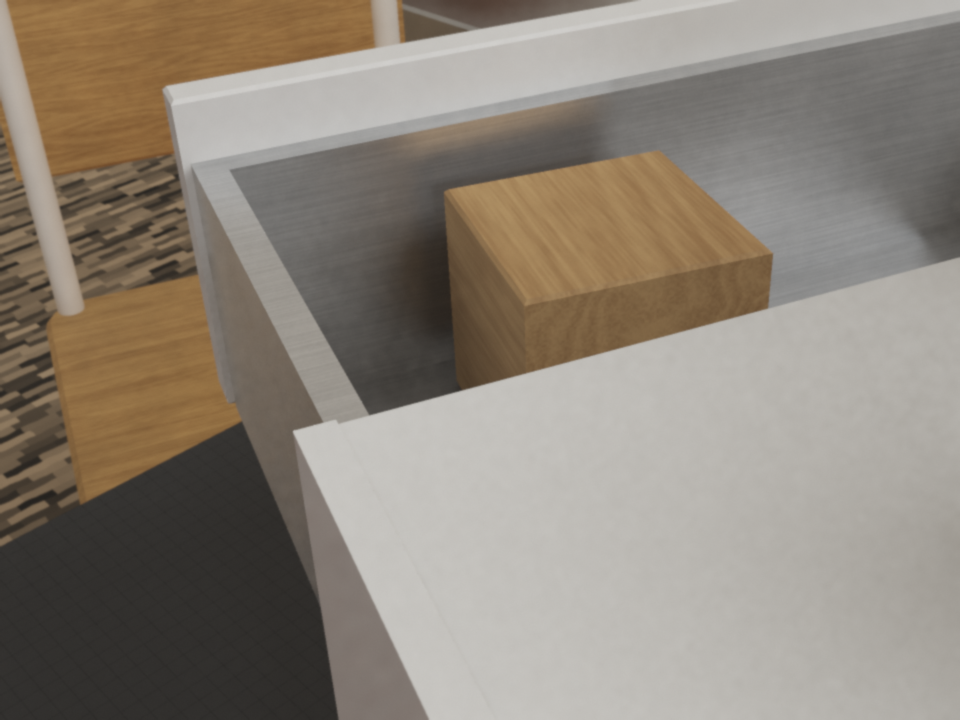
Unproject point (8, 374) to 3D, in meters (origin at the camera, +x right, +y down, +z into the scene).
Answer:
(-0.785, 0.024, 2.112)

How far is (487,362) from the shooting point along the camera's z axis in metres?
0.32

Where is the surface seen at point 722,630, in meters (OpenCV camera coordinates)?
(0.027, 0.031, 0.144)

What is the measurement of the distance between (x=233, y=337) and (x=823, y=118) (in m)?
0.18

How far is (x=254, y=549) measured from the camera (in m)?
0.62

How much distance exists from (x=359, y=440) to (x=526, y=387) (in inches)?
1.03

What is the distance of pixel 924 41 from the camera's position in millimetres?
375

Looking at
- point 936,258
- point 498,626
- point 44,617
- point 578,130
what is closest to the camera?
point 498,626

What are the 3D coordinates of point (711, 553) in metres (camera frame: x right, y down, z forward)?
(0.028, 0.024, 0.154)

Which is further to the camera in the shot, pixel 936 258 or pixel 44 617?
pixel 44 617

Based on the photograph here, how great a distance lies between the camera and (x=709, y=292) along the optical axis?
0.29 metres

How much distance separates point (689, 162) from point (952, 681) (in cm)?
24.7

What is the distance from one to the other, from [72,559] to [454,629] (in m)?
0.51

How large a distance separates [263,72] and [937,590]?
22.7 centimetres

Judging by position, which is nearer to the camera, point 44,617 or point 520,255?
point 520,255

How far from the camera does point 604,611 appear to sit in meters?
0.15

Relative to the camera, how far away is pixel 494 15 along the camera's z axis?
1.38 meters

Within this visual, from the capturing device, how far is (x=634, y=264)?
0.29 m

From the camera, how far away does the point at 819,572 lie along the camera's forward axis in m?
0.15

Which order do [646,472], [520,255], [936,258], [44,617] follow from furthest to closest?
1. [44,617]
2. [936,258]
3. [520,255]
4. [646,472]

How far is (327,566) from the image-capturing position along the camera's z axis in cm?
17.9

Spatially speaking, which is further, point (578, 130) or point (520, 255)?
point (578, 130)

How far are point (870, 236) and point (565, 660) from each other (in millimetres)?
299
